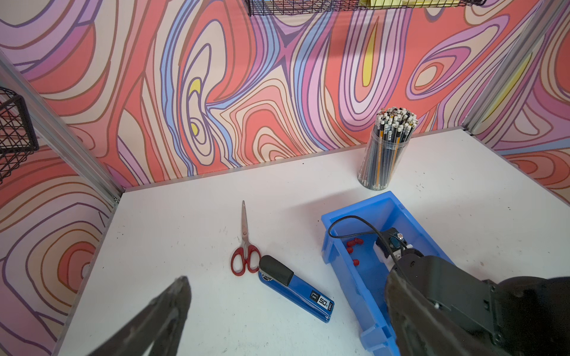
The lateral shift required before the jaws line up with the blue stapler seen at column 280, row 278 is 1.0 cm to the left.
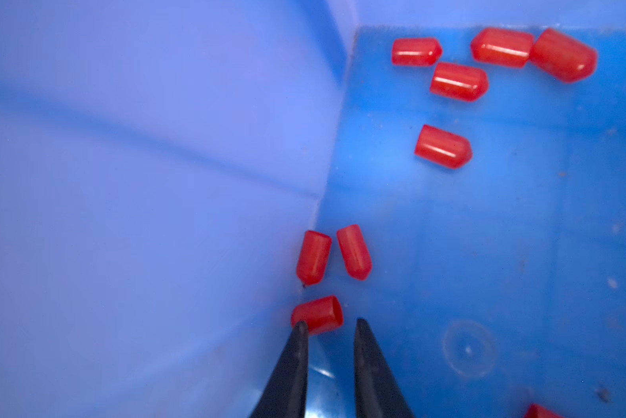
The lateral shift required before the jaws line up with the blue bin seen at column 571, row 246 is 8.3 cm to the right.
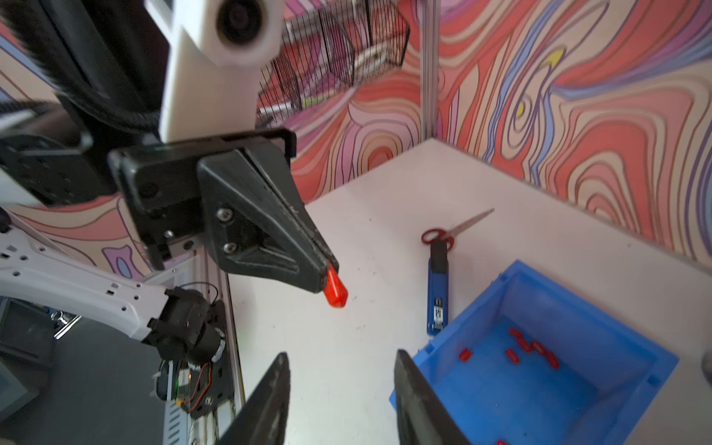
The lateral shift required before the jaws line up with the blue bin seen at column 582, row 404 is 30.1 cm to the right.
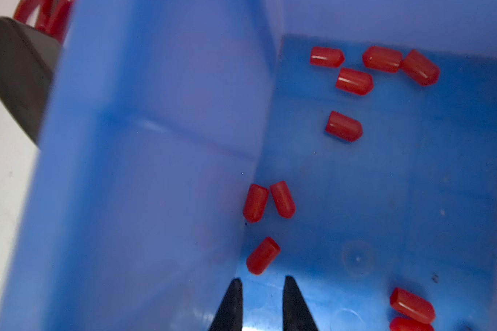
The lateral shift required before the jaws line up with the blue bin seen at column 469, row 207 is 10.3 cm to the right.
